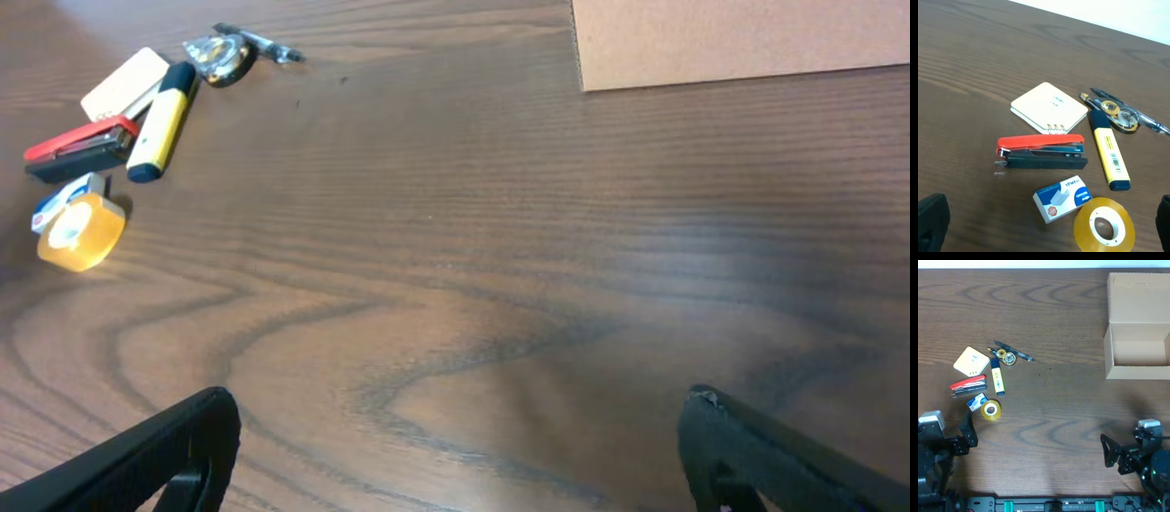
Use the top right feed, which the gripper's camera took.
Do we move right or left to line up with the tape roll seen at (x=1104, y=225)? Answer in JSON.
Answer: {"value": "right"}
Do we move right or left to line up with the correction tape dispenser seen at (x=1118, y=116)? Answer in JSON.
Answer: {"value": "right"}
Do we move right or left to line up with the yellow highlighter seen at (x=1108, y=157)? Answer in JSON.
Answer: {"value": "right"}
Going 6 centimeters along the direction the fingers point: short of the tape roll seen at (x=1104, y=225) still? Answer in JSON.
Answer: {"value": true}
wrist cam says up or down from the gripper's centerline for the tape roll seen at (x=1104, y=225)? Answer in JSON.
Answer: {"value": "down"}
